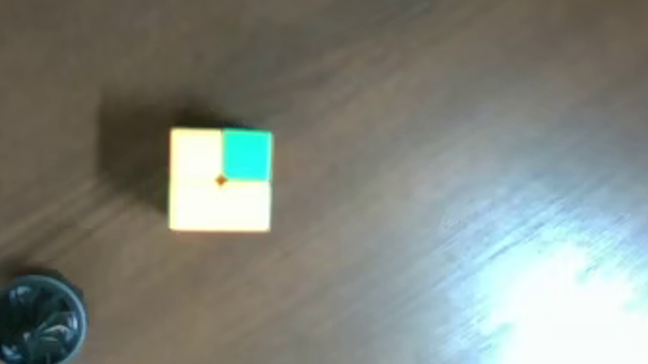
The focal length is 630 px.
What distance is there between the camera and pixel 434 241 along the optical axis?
1.266ft

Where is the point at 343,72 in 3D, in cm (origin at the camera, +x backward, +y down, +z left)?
(-36.6, -6.3, -1.1)

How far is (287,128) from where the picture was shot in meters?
0.361

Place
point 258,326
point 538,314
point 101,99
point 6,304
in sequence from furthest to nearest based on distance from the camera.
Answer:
1. point 538,314
2. point 258,326
3. point 101,99
4. point 6,304

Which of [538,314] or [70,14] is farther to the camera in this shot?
[538,314]

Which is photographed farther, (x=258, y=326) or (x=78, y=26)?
(x=258, y=326)

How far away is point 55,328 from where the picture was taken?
31.8 centimetres

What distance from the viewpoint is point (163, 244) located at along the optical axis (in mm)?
351

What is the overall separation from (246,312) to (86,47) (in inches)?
6.80

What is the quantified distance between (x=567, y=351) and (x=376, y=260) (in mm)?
146

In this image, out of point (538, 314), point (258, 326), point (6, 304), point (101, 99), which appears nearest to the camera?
point (6, 304)

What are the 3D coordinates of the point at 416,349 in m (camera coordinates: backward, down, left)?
(-0.389, 0.104, -0.057)

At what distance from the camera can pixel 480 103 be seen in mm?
386

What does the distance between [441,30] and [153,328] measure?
242mm

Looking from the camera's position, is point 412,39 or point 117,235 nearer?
point 117,235

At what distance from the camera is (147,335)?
0.353 m

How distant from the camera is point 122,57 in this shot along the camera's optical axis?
1.112ft

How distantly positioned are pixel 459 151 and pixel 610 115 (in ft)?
0.342

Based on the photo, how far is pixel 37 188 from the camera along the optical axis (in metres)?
0.334

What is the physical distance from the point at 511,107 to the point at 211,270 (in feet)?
0.675

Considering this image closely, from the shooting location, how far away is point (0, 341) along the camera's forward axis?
314mm

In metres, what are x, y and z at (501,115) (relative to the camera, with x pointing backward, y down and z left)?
(-0.389, -0.040, -0.108)

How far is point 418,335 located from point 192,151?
185mm
